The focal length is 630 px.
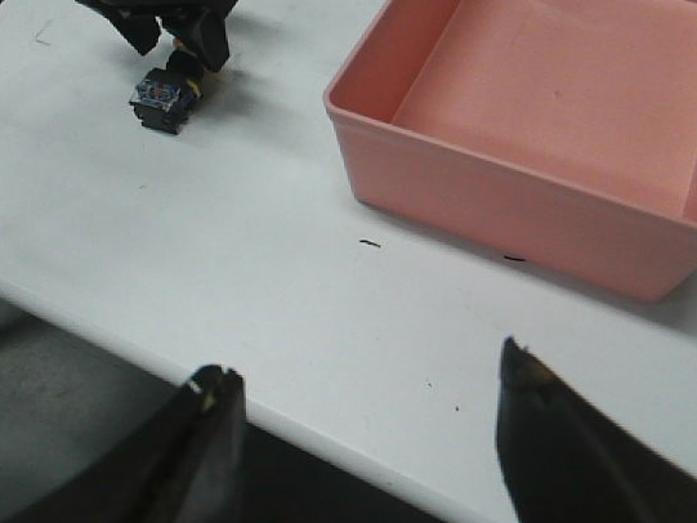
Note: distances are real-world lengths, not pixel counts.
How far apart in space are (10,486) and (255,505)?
1.401ft

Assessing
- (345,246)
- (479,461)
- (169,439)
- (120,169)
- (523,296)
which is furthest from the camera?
(120,169)

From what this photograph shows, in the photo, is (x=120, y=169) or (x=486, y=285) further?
(x=120, y=169)

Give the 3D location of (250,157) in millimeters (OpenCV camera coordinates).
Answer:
(-75, -80, 484)

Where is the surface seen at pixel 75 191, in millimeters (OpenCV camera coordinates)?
(-204, -53, 476)

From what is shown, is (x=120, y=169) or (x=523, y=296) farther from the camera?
(x=120, y=169)

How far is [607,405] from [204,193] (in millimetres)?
305

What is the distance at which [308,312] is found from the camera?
0.415 m

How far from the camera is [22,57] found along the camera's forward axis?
0.554 metres

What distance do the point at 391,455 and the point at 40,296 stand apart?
255 mm

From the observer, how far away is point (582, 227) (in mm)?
358

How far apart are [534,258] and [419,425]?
0.132 meters

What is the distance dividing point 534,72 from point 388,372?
0.905ft

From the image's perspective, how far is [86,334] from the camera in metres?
0.423

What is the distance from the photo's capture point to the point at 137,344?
412 millimetres

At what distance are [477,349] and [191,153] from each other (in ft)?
0.857

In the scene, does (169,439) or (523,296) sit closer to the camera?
(169,439)

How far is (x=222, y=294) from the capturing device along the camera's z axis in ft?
1.398

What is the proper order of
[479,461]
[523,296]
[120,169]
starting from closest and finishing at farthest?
[479,461] < [523,296] < [120,169]

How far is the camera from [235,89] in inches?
20.49

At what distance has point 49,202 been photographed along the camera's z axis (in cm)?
47.2

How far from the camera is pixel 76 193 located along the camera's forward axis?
475 mm

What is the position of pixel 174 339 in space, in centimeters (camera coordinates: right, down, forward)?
(-11.2, 5.0, 41.2)
